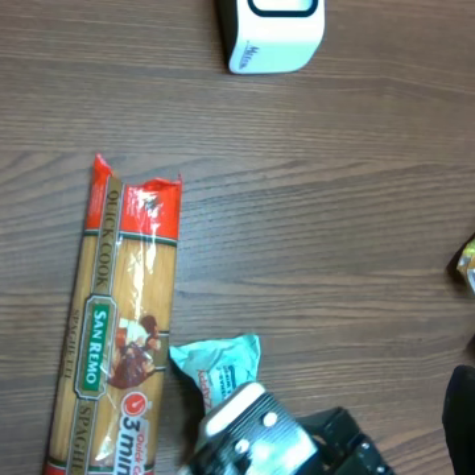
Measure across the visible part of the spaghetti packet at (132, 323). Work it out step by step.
Physical span ~ 8.0 cm
Opposite edges: (70, 314), (168, 329)
Span in the image = sqrt((168 - 70)**2 + (329 - 314)**2) = 99 px
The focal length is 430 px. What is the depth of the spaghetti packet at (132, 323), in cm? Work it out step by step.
Depth = focal length * physical span / span in the image = 430 * 8.0 / 99 = 34.7 cm
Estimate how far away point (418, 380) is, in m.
0.443
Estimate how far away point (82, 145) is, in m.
0.392
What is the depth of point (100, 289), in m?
0.346
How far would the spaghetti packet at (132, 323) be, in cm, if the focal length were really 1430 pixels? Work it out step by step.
Depth = focal length * physical span / span in the image = 1430 * 8.0 / 99 = 115.6 cm
